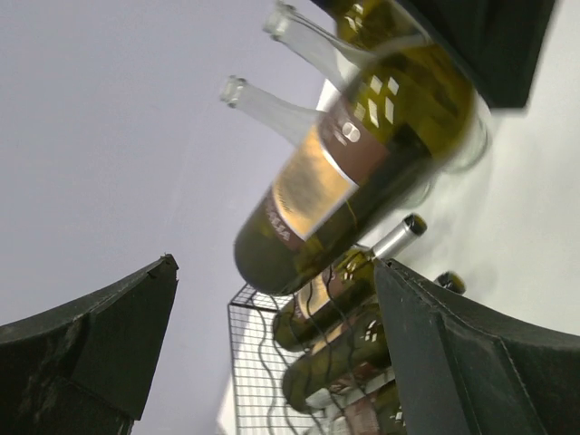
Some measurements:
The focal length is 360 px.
1. How far does the TCP still need to travel forward to reach the level of the bottle near x=347, y=281 (mm)? Digits only.
157
2. How far do I shift left or right to line up with the bottle near x=347, y=281 (mm)?
79 right
